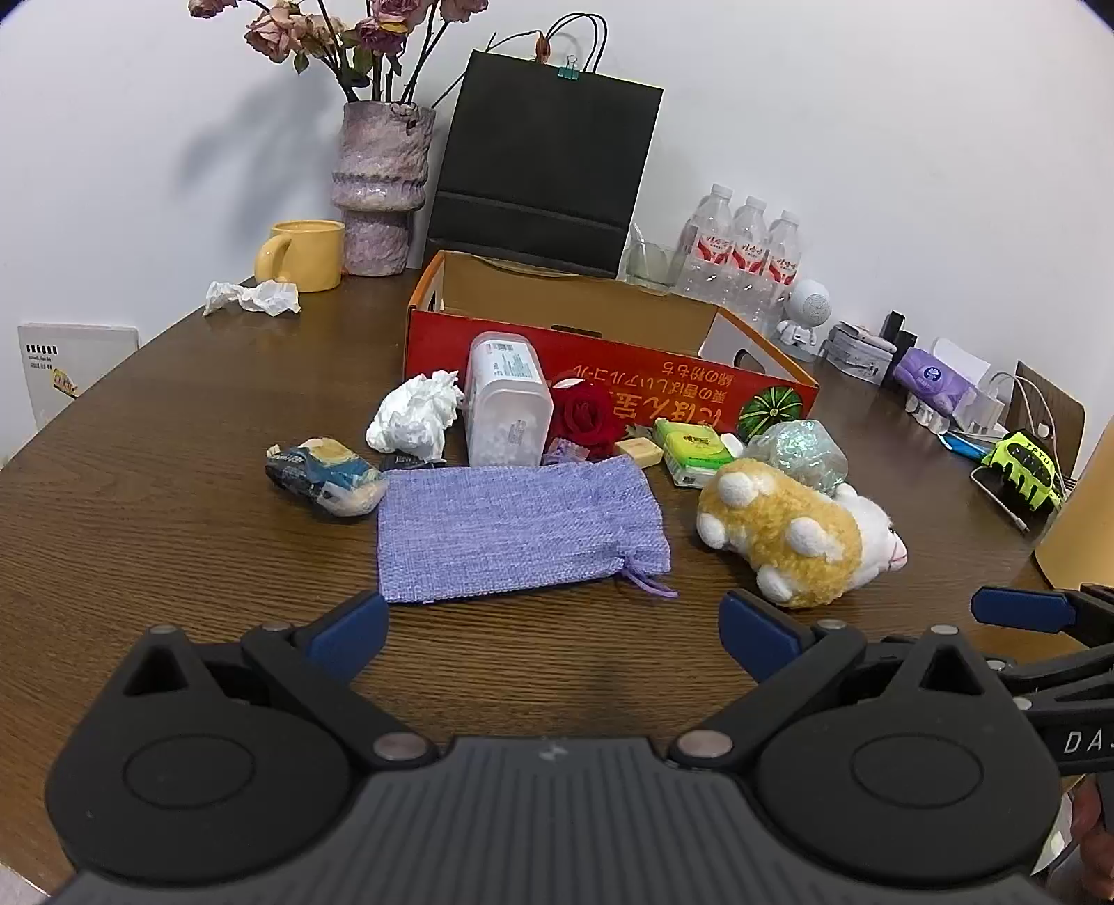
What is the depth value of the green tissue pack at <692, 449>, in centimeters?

35.3 cm

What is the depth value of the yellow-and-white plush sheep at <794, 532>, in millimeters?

241 mm

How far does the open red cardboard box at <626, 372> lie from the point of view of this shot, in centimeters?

36.7 cm

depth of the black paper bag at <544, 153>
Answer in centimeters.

57.2 cm

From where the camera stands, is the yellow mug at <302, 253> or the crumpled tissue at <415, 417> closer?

the crumpled tissue

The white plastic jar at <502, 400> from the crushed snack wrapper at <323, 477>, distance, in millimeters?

102 mm

